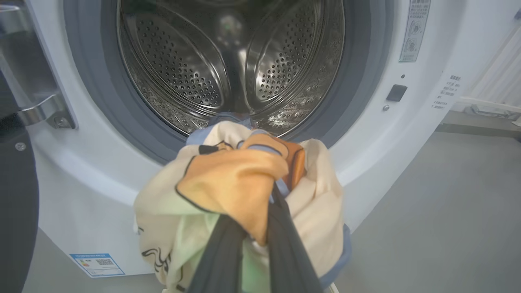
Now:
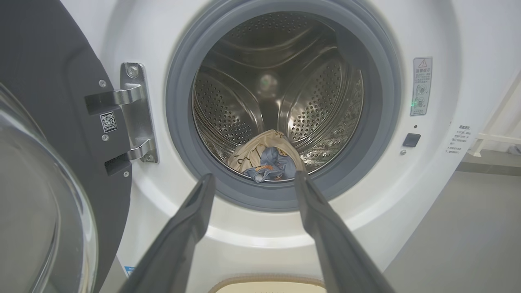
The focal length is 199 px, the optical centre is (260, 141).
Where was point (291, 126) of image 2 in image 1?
[260, 82]
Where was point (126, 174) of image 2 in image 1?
[20, 146]
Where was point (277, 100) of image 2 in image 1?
[242, 49]
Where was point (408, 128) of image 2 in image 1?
[394, 78]
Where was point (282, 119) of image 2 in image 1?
[249, 73]
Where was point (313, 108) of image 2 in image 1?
[284, 61]
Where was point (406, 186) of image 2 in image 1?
[384, 145]
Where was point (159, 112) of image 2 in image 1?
[59, 54]
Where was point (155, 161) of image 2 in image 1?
[72, 126]
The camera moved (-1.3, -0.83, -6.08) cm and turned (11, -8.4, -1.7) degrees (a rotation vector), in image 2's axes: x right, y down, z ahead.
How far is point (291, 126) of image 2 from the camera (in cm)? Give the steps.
Same point in image 1: (260, 82)
Lens distortion: small
With the camera's turn undone = (260, 82) rotated by (-11, 8.4, 1.7) degrees = (290, 122)
Parallax in y = 122 - 126 = -4 px, too small to triangulate
Depth by eye ≈ 64.3 cm
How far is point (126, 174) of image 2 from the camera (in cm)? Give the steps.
Same point in image 1: (20, 146)
Lens distortion: too large to triangulate
Depth by eye ≈ 23.8 cm
